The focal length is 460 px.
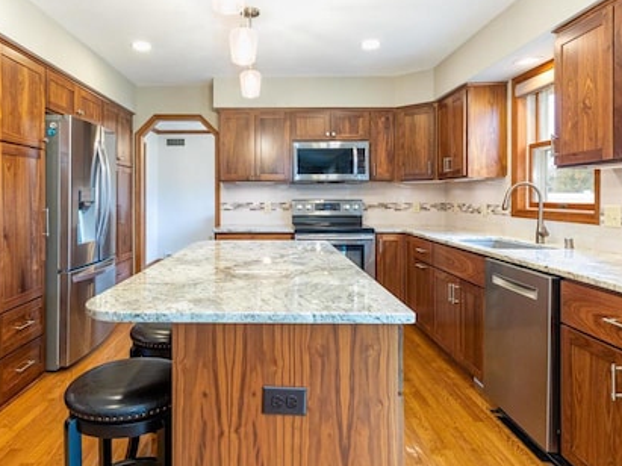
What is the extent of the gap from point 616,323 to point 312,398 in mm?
1166

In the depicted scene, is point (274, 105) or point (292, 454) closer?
point (292, 454)

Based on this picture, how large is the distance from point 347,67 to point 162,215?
3.88 meters

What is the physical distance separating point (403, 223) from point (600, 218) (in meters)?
2.43

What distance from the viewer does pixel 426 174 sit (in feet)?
15.2

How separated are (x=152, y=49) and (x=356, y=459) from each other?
3506mm

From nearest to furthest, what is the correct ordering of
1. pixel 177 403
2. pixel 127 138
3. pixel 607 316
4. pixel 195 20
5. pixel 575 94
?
1. pixel 177 403
2. pixel 607 316
3. pixel 575 94
4. pixel 195 20
5. pixel 127 138

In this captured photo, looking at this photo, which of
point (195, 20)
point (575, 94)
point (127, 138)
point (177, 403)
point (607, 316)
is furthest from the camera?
point (127, 138)

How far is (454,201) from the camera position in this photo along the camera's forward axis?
4.78 meters

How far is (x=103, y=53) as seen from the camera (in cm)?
372

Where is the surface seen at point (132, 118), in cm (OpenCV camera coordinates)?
(-195, -124, 476)

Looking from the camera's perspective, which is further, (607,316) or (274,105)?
(274,105)

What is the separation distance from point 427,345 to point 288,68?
281 cm

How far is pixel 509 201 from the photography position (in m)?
3.74

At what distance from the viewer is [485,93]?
12.8ft

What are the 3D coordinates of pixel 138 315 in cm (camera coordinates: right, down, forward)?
(-43, 21, 110)

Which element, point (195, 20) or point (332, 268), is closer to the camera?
point (332, 268)

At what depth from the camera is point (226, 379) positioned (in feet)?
4.03

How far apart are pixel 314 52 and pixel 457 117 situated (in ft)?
4.46

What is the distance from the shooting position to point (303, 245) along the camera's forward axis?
275 centimetres

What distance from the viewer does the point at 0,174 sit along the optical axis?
2.39 metres

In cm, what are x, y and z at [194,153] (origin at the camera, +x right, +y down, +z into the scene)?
(-182, -123, 689)

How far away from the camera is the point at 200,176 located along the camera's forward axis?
22.7 feet
